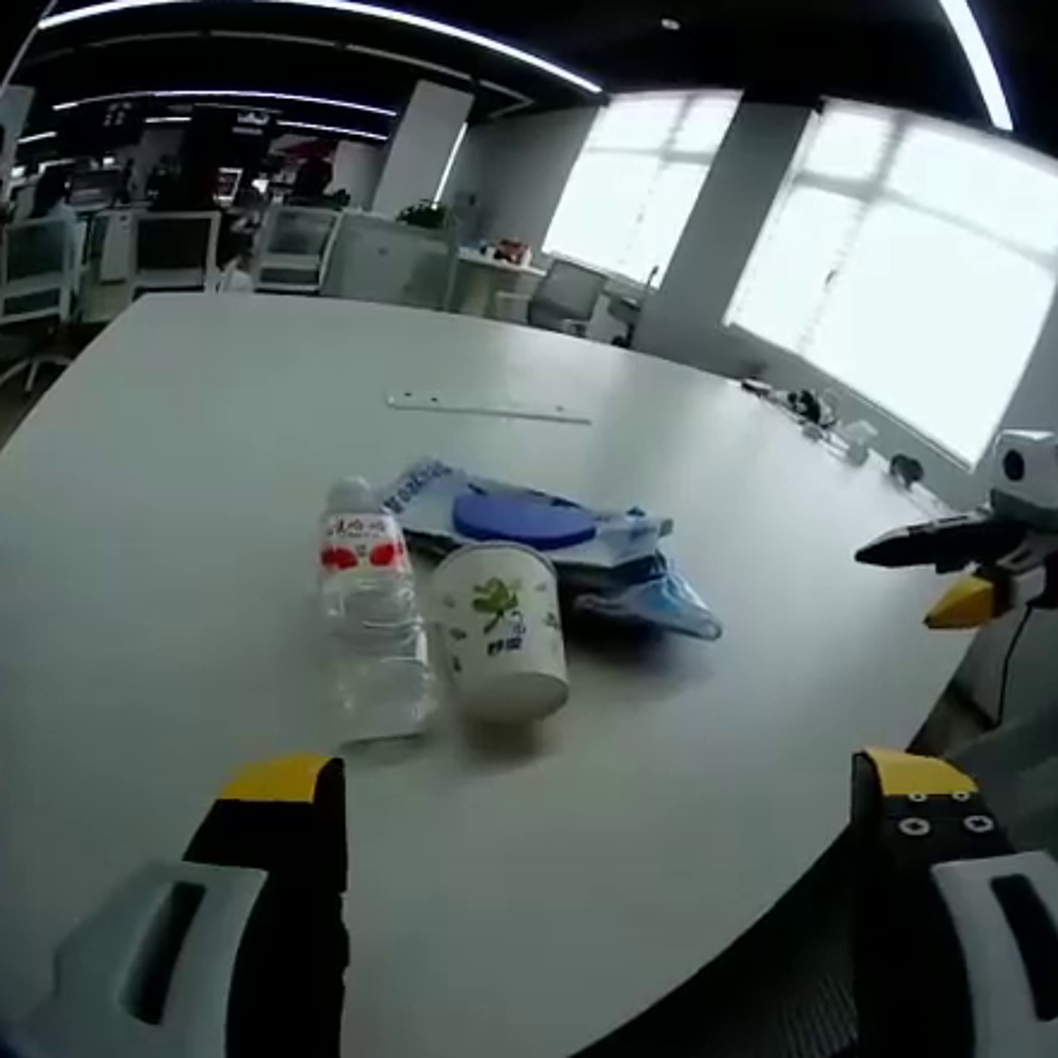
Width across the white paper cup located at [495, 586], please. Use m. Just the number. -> 0.059
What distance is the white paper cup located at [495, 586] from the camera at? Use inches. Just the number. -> 9.9
